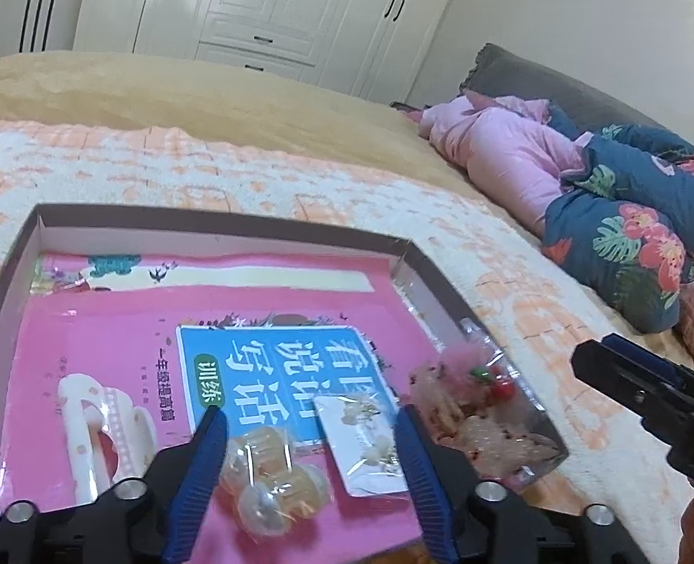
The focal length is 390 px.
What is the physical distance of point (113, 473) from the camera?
0.349 ft

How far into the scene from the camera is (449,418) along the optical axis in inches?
7.78

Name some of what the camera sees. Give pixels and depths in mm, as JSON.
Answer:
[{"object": "pink booklet", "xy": [106, 349], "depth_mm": 174}]

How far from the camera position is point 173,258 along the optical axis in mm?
253

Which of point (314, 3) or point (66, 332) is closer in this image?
point (66, 332)

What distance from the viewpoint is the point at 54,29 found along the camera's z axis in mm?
1764

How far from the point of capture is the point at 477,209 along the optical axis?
2.330ft

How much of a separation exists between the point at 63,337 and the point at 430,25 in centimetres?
312.8

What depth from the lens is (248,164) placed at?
1.404 ft

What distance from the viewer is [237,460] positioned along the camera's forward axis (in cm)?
13.2

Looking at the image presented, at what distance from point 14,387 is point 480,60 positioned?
7.970ft

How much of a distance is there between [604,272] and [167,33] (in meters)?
2.487

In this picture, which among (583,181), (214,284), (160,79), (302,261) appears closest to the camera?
(214,284)

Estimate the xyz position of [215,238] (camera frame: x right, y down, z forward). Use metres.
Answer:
(-0.092, -0.032, 0.265)

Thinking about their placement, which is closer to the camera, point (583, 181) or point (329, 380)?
point (329, 380)

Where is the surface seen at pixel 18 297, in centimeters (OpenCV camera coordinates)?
(-17.6, 0.3, 15.7)

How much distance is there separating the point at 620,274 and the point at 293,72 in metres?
2.402

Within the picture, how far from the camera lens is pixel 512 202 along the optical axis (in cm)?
81.6
